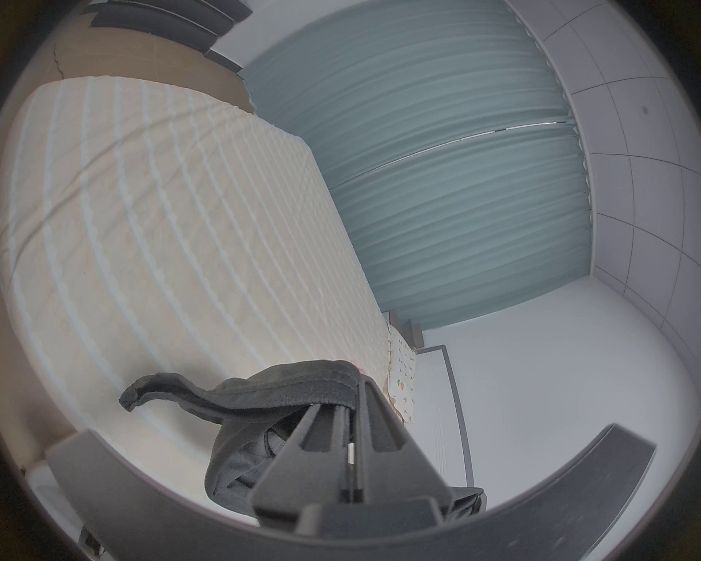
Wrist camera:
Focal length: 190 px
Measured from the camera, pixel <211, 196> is 36.1 centimetres away.
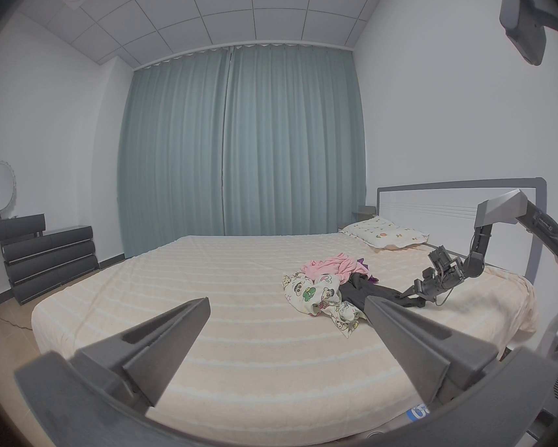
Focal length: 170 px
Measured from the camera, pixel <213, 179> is 183.6 centimetres away.
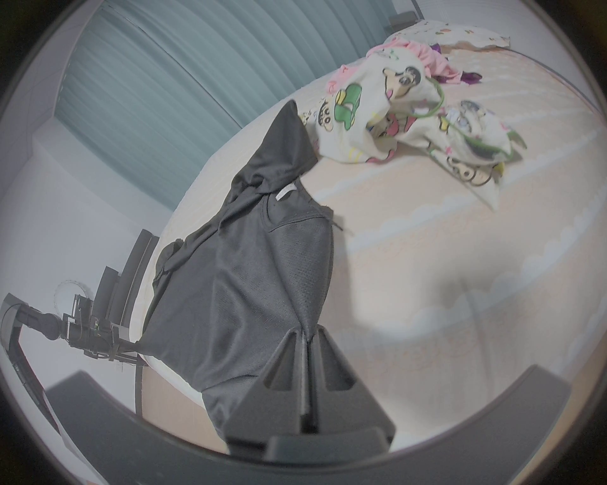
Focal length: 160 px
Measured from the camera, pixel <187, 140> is 130.6 centimetres away.
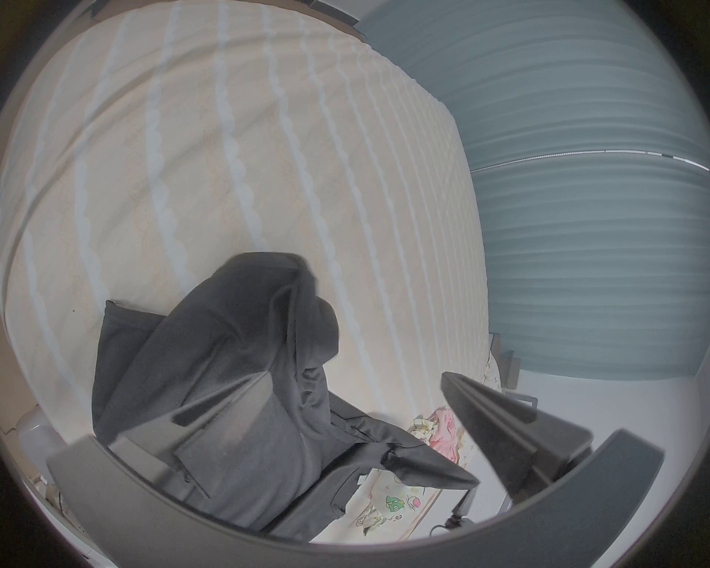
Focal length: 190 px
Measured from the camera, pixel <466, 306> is 66.4 centimetres away.
